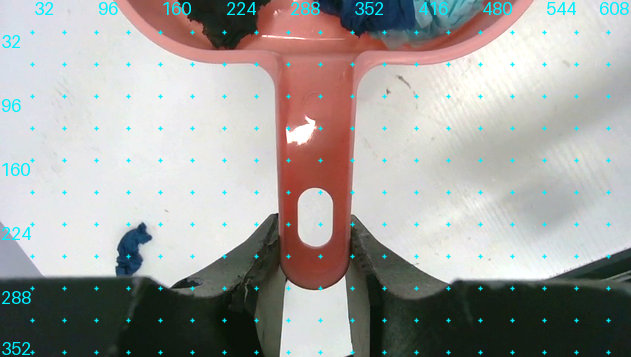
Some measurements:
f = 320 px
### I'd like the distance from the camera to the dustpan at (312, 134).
109 mm.

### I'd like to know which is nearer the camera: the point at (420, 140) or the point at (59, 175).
The point at (420, 140).

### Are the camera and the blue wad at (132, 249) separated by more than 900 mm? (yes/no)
No.

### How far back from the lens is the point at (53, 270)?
515 mm.

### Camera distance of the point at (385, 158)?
320 mm.

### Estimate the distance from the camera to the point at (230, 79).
344 mm.

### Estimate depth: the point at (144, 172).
409 mm.

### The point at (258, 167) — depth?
362 mm.

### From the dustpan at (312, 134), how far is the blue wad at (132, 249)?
427 mm.

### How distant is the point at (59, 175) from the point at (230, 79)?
311 mm.

